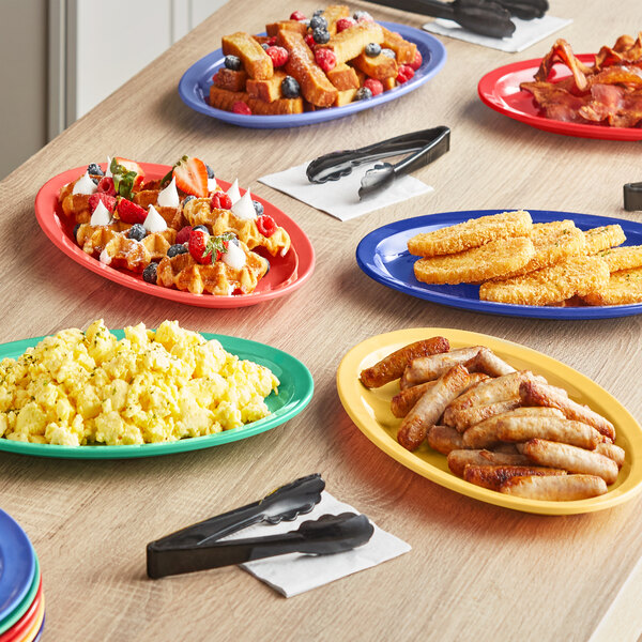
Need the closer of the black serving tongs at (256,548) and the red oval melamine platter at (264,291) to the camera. the black serving tongs
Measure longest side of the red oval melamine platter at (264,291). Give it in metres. about 0.30 meters
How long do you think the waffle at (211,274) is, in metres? about 0.11 meters
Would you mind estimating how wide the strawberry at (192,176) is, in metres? about 0.04 meters
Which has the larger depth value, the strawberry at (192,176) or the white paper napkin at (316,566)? the strawberry
